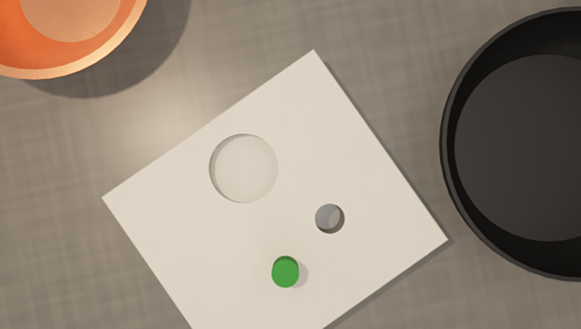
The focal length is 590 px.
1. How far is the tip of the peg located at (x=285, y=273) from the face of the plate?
approx. 1.4 cm
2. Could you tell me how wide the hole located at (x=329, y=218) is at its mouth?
approx. 1.3 cm
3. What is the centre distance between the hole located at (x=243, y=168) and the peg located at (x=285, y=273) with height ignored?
approx. 4.6 cm
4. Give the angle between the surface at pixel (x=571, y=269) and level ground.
approx. 74°
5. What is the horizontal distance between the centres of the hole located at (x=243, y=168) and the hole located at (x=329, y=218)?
approx. 4.3 cm
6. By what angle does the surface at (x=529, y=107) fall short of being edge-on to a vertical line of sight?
approx. 90°
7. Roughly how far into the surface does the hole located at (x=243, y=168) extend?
approx. 0.7 cm
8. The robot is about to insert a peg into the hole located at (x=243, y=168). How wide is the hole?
approx. 3.0 cm
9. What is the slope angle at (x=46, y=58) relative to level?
approx. 62°
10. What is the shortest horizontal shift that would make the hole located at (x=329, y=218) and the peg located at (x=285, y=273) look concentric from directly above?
approx. 2.8 cm
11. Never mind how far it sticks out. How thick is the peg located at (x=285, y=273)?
approx. 1.1 cm
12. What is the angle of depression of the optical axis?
approx. 88°
